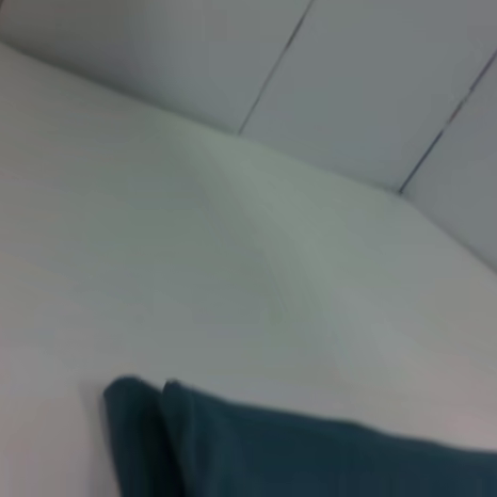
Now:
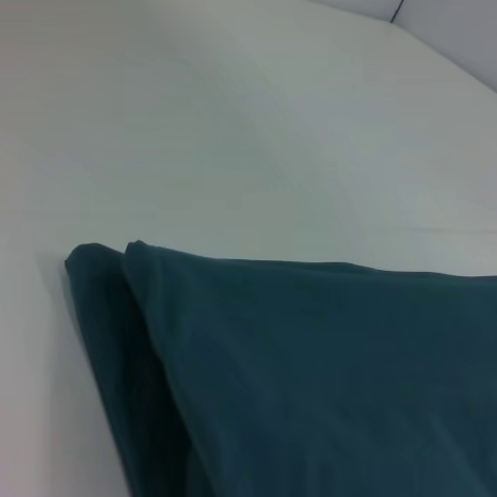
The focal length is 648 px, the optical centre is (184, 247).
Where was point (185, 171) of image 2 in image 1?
[212, 314]
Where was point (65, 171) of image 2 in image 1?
[108, 302]
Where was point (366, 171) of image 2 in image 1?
[375, 333]
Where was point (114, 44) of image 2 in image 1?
[155, 187]
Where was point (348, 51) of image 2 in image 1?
[360, 215]
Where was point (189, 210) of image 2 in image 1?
[214, 353]
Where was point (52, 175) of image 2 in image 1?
[97, 305]
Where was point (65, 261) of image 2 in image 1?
[104, 390]
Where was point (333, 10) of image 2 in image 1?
[347, 174]
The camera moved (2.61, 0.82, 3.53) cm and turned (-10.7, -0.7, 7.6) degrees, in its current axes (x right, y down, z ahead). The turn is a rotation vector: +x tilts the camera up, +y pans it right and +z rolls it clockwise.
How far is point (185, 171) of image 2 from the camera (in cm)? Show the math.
In image 1: (212, 314)
Lens distortion: small
Corrected for the turn = (212, 314) rotated by (10.7, 0.7, -7.6) degrees = (220, 188)
Shift in x = 220 - 185 = 35 px
Pixels from centre = 220 - 184 = 36 px
Depth = (focal length * move right - pixels from centre * move ahead) / shift = (648 * 2.61 - 36 * 3.53) / 35 = (1691.28 - 127.08) / 35 = 1564.2 / 35 = 44.7 cm
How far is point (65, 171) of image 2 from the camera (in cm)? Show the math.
In image 1: (108, 302)
Lens distortion: small
Corrected for the turn = (108, 302) rotated by (10.7, 0.7, -7.6) degrees = (116, 190)
Shift in x = 116 - 65 = 51 px
Pixels from centre = 116 - 184 = -68 px
Depth = (focal length * move right - pixels from centre * move ahead) / shift = (648 * 2.61 - (-68) * 3.53) / 51 = (1691.28 - (-240.04)) / 51 = 1931.32 / 51 = 37.9 cm
